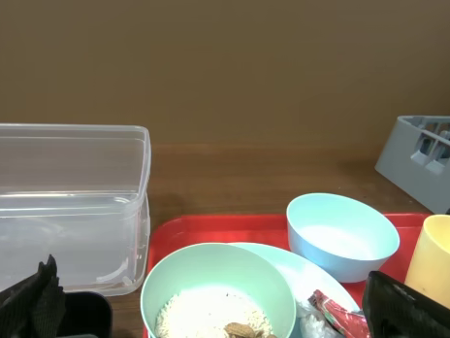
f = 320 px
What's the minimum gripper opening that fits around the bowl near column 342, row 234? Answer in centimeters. 11.6 centimeters.
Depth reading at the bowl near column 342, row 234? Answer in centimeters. 39.6 centimeters.
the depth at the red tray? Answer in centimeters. 39.7 centimeters.
